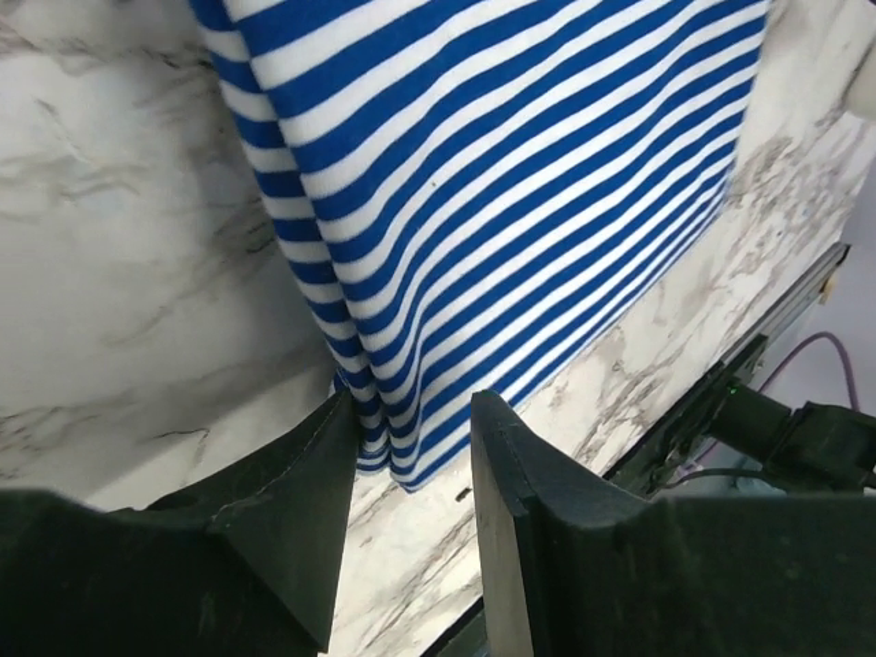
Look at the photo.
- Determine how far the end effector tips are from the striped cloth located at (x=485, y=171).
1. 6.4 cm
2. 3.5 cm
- 1
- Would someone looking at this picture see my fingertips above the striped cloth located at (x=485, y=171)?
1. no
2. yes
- 1
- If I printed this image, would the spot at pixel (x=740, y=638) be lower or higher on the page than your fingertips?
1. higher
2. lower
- 2
